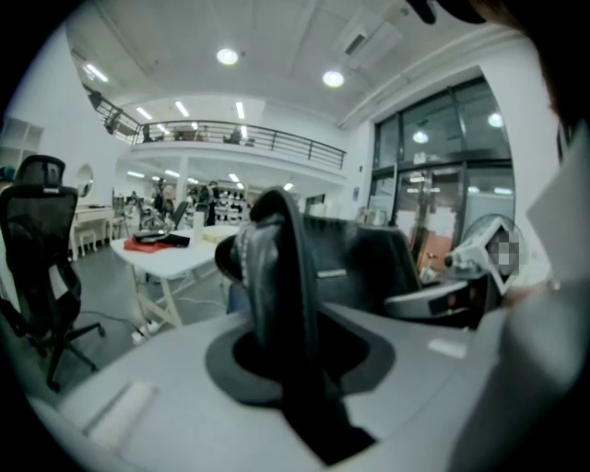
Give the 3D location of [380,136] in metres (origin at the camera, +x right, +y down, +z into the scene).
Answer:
(2.662, -3.143, 3.434)

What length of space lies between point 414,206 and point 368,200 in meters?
1.48

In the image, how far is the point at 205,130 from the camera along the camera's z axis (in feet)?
10.77

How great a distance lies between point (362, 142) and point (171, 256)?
5.17 meters

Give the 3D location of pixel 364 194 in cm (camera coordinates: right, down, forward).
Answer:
(200.0, -122.7, 372.0)

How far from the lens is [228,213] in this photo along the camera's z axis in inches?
168.35

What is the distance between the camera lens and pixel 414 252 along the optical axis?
2368mm

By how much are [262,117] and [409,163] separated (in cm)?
454.8

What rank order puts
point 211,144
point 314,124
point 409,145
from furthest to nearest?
1. point 314,124
2. point 211,144
3. point 409,145

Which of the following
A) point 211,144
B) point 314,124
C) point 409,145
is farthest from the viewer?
point 314,124

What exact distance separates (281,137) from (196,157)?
2.69 meters

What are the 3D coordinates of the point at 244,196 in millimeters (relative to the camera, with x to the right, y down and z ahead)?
(-1604, -1227, 4104)

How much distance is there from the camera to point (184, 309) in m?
1.04

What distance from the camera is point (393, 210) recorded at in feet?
9.68

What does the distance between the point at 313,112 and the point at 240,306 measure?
5984mm

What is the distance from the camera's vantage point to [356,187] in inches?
156.16

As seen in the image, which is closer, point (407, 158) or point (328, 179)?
point (407, 158)

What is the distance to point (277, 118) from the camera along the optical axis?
151.74 inches

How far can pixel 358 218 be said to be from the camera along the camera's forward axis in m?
3.80

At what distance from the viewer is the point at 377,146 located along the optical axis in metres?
3.52

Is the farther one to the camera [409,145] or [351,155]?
[351,155]

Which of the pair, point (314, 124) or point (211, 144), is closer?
point (211, 144)

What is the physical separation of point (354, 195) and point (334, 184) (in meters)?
1.07
